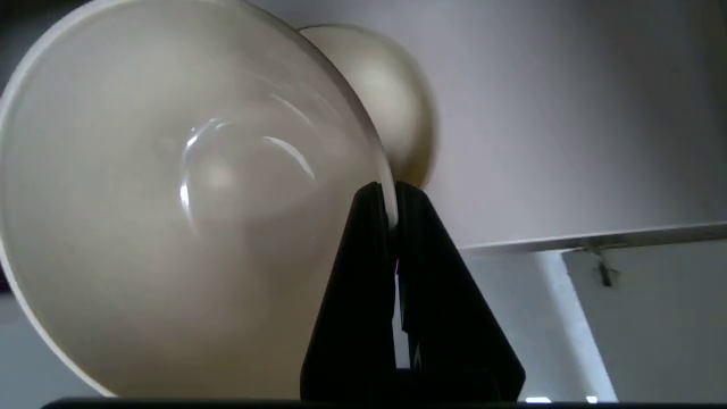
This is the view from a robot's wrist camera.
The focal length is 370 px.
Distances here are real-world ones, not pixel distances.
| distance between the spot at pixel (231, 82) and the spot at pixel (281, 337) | 12.1 cm |
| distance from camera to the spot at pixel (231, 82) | 16.9 cm |
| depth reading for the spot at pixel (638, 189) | 20.6 cm |
